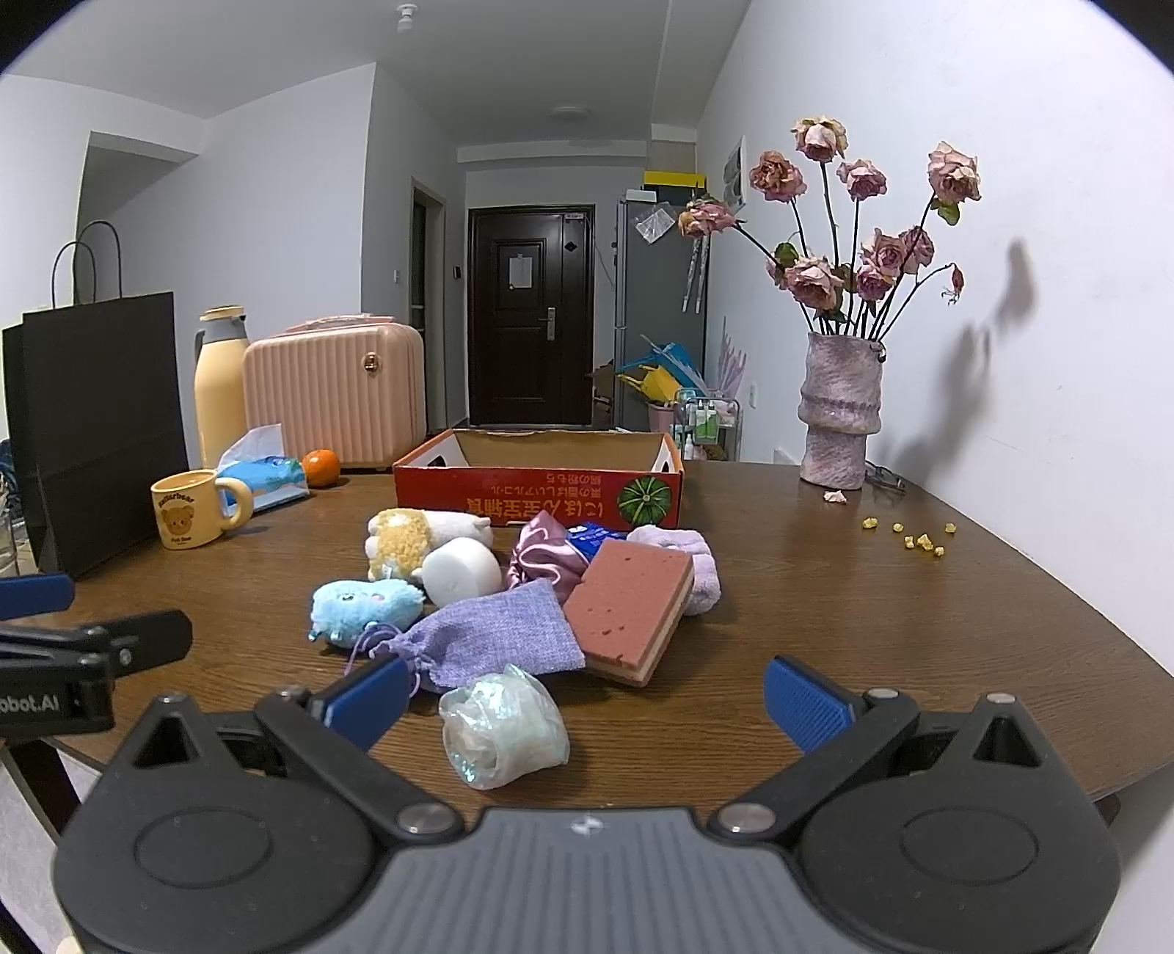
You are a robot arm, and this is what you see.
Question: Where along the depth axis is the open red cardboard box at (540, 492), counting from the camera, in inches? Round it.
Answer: 24 in

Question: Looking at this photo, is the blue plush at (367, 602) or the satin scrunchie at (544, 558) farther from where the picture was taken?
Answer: the satin scrunchie

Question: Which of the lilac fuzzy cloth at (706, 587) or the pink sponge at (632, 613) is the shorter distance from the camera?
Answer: the pink sponge

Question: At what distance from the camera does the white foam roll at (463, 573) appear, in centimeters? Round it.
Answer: 41 cm

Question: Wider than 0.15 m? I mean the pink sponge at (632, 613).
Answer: no

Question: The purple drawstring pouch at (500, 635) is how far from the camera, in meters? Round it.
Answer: 0.33 m

